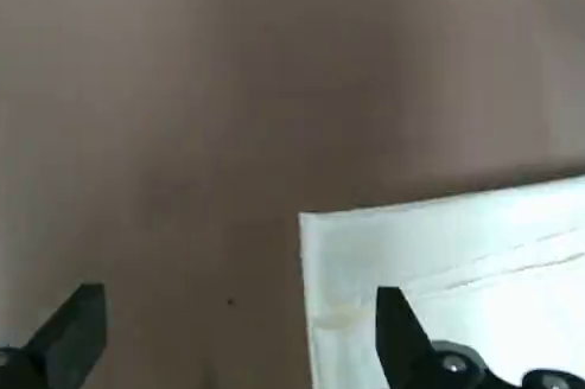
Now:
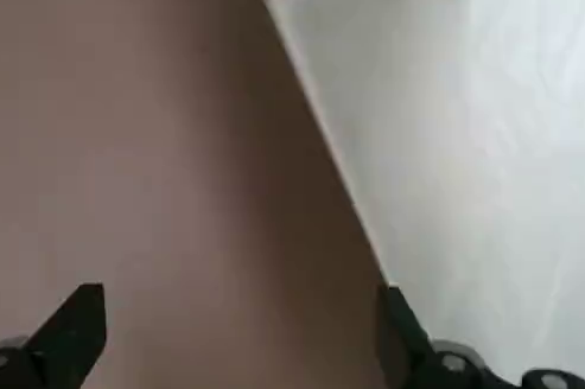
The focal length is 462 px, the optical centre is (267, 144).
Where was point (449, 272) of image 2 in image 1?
out of view
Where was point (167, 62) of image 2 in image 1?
[177, 307]
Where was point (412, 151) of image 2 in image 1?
out of view
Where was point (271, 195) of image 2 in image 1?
out of view
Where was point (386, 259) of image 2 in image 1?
out of view
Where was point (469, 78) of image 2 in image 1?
hidden
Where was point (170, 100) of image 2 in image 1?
[167, 362]
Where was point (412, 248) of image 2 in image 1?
out of view
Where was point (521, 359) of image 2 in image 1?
out of view
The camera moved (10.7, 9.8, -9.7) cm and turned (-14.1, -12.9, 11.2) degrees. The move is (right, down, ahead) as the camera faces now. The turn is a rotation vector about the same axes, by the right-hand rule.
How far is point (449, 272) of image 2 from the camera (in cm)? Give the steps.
Match in image 1: out of view, so can't triangulate
Depth ≈ 41.7 cm
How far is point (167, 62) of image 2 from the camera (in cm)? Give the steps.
Match in image 1: (177, 307)
Lens distortion: small
Without the rotation = (177, 307) rotated by (14.1, 12.9, -11.2) degrees = (304, 190)
Parallax in x = 304 − 167 = 137 px
Pixels from centre = 304 − 267 = 37 px
Depth = (focal length × move right − pixels from centre × move ahead) ÷ parallax = (462 × 10.7 − 37 × (-9.7)) ÷ 137 = (4943.4 − (-358.9)) ÷ 137 = 5302.3 ÷ 137 = 38.7 cm
